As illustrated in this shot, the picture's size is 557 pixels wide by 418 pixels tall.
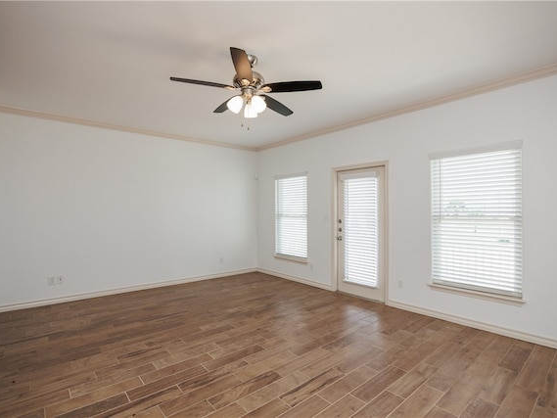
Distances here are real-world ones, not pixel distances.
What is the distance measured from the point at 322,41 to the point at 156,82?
1946mm

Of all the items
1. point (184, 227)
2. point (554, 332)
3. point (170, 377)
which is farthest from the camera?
point (184, 227)

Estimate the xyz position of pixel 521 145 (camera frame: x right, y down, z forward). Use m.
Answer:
(2.63, -0.69, 3.19)

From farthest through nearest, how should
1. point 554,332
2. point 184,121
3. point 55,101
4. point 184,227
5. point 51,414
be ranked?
point 184,227 → point 184,121 → point 55,101 → point 554,332 → point 51,414

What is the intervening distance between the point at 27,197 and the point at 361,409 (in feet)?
16.6

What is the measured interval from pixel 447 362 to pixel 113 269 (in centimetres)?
493

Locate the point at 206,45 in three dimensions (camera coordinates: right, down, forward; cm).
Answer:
(-64, -144, 260)

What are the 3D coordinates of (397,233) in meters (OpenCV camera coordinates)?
(1.73, 0.35, 4.26)

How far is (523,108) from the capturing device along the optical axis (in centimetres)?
320

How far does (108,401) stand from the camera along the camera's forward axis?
2179mm

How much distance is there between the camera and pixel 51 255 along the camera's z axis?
4462 millimetres

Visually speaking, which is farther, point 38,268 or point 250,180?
point 250,180

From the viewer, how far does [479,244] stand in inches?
139

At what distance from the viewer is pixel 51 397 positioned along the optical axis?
88.0 inches

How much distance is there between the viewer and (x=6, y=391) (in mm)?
2311

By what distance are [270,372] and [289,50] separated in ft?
9.41

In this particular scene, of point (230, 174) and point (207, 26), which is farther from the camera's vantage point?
point (230, 174)

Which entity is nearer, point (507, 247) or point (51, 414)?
point (51, 414)

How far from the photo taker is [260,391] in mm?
2309

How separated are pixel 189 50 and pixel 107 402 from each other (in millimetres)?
2945

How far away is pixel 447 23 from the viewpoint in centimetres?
232

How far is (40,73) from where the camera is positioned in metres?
3.13

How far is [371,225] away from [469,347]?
204 cm
